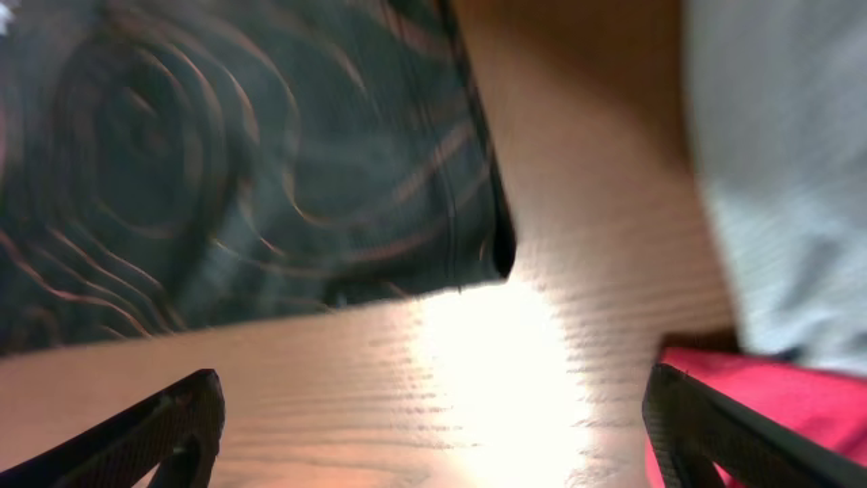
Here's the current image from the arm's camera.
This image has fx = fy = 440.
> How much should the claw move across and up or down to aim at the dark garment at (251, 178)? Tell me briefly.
Move the gripper 3.0 inches left and 0.8 inches up.
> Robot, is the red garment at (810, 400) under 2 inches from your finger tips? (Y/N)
N
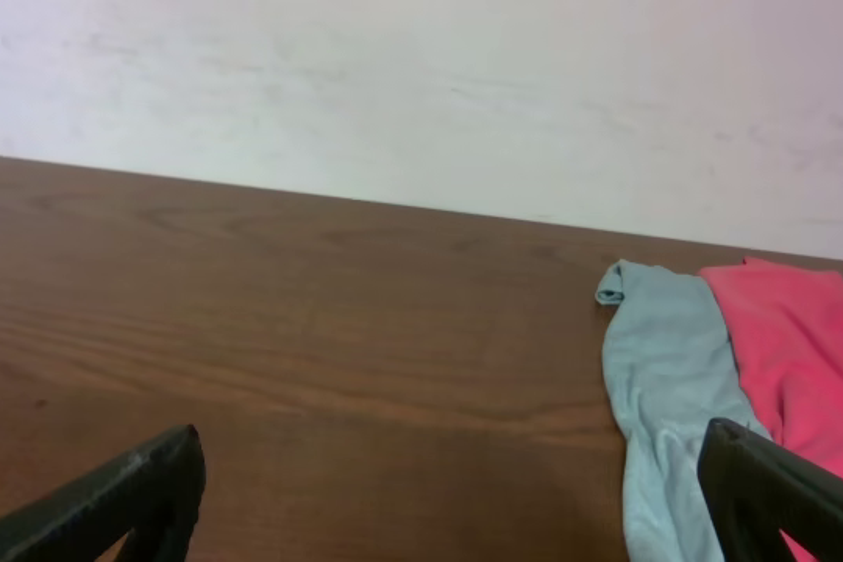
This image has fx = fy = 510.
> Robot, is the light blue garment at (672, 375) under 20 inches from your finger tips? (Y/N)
Y
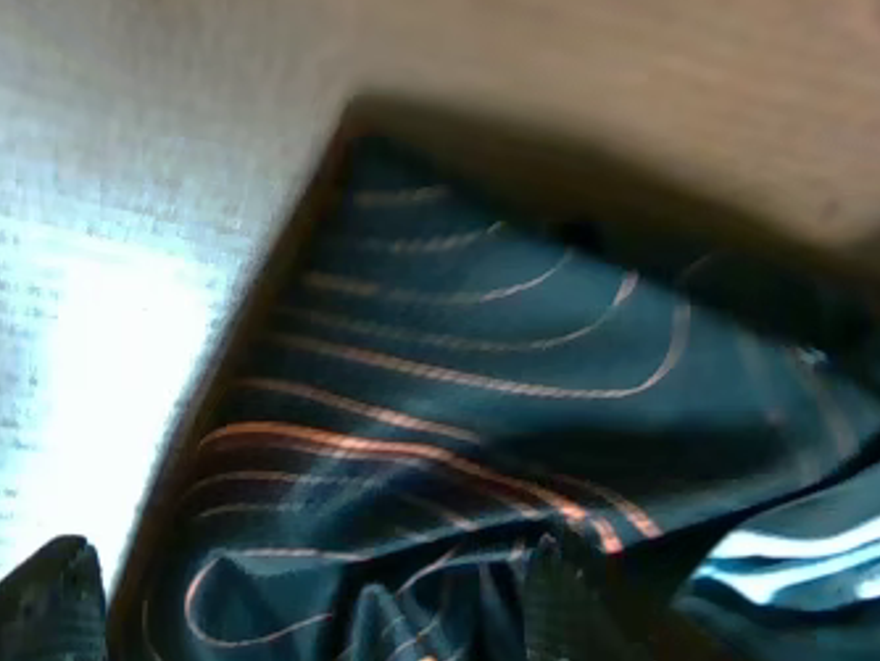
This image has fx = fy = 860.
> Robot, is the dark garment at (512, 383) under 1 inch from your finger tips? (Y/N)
N
